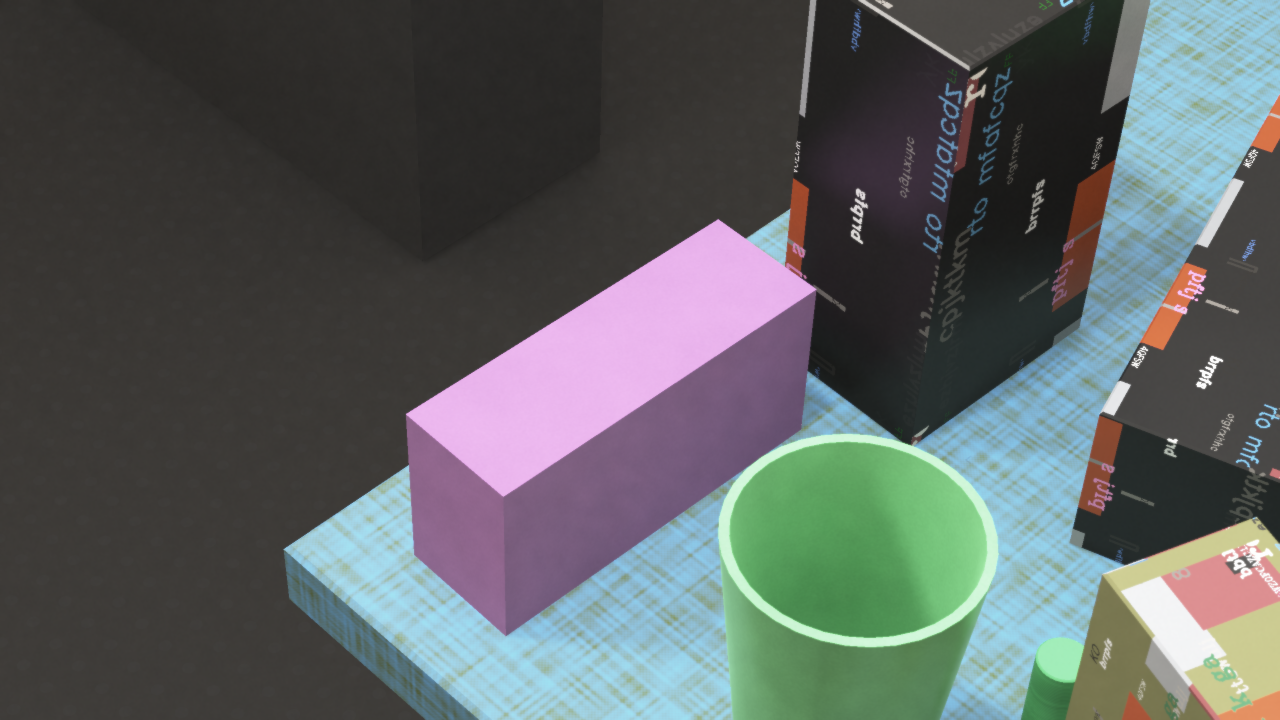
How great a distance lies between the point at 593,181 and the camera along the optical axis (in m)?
2.13

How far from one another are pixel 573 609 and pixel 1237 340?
23.4 centimetres

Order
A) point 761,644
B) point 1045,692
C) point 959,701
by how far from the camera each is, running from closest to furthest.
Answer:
point 761,644, point 1045,692, point 959,701

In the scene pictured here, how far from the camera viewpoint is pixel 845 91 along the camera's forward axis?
0.78 meters

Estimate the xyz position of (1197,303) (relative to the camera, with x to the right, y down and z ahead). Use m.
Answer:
(0.185, -0.019, 0.811)

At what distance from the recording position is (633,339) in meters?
0.79

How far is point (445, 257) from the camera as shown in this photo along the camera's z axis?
80.81 inches

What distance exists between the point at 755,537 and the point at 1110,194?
1.014ft

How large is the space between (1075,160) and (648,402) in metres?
0.17

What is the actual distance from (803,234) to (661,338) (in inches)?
3.03

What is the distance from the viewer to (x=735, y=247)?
0.82 metres

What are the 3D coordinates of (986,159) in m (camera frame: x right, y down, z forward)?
(0.109, -0.063, 0.769)

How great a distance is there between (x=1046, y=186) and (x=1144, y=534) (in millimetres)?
119

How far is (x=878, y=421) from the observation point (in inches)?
33.65

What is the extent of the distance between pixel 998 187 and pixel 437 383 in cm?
119.8

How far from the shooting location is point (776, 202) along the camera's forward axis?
211.4 cm

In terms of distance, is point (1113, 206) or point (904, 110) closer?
point (904, 110)

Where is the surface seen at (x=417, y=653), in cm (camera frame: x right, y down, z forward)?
(-7.1, 9.4, 78.0)

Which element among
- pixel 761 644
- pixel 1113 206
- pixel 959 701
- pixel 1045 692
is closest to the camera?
pixel 761 644

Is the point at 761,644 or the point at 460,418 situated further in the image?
the point at 460,418

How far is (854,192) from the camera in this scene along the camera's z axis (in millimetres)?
802

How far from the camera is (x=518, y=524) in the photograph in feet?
2.47
